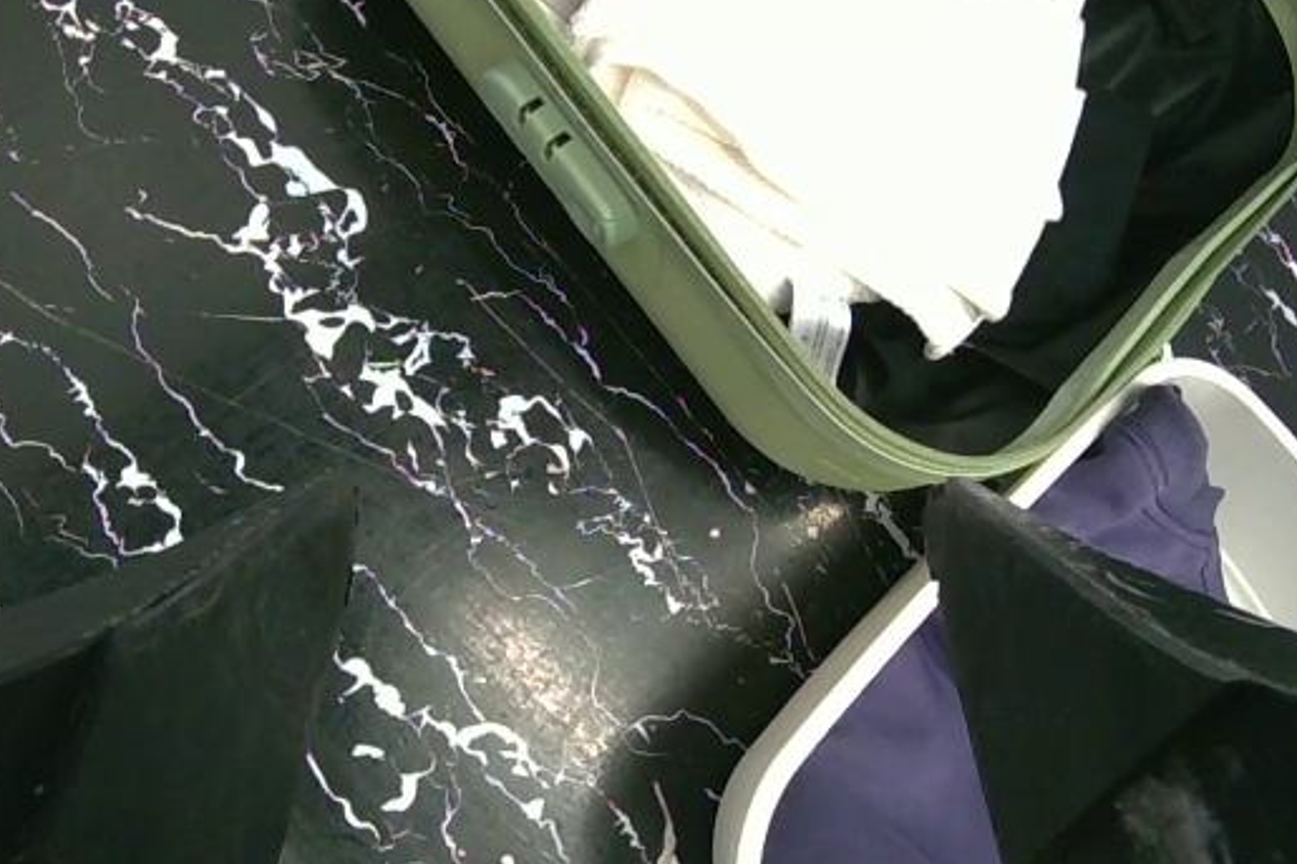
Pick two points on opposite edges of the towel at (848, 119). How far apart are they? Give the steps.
True size ≈ 22.9 cm
Edge pixels: (577, 11), (1061, 205)
Size in the image = √((1061 − 577)² + (205 − 11)²) = 521 px
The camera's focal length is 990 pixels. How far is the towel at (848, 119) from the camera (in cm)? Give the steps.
Depth = focal length × true size / size in the image = 990 × 22.9 / 521 = 43.5 cm
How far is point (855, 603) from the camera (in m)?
0.449
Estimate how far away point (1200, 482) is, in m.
0.441
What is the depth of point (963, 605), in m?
0.133
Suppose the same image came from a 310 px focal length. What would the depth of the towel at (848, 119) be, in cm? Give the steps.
Depth = focal length × true size / size in the image = 310 × 22.9 / 521 = 13.6 cm
